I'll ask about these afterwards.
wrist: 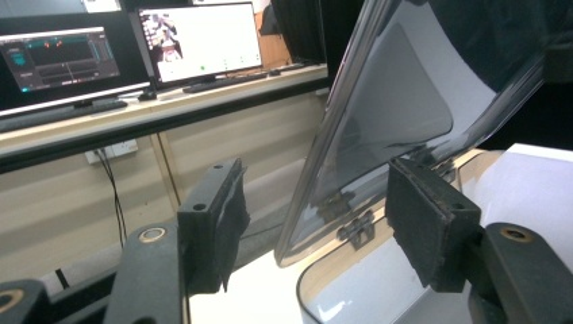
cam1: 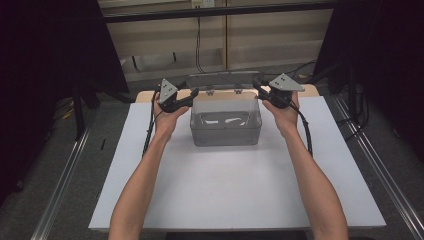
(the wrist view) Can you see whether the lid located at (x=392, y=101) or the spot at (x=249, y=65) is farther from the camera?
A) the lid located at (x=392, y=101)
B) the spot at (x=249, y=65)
B)

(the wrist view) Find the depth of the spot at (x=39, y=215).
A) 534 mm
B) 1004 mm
B)

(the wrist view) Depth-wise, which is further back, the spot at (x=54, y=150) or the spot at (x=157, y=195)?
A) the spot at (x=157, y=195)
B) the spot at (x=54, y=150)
A)

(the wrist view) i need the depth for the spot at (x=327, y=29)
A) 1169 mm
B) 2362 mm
A)

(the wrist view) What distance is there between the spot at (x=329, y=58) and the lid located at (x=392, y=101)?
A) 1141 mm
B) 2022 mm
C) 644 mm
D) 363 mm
A)

